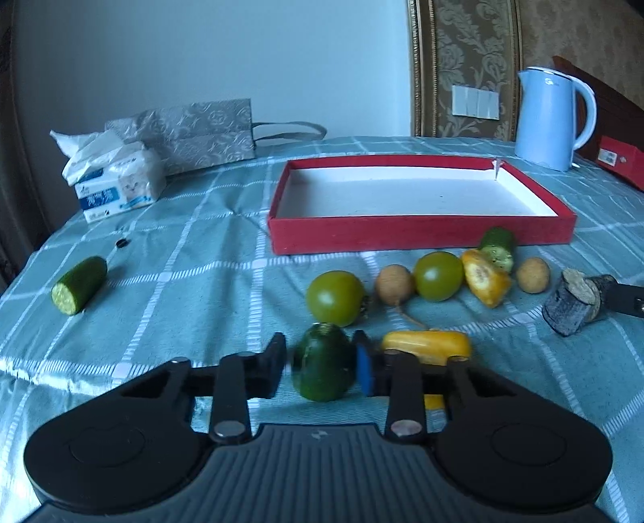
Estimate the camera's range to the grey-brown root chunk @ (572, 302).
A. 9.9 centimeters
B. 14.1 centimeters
B. 14.1 centimeters
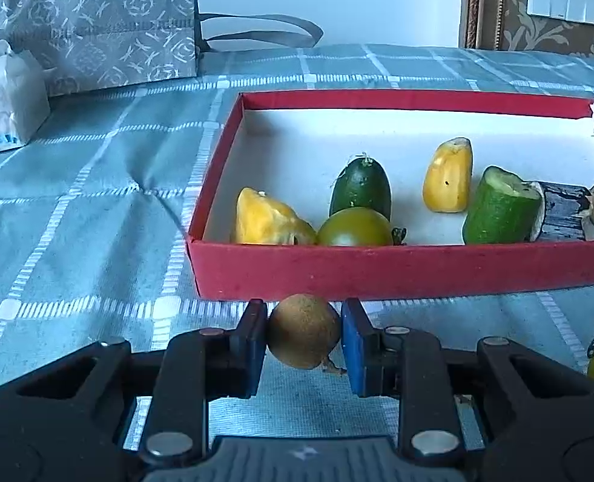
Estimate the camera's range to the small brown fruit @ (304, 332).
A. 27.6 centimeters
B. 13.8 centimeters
B. 13.8 centimeters
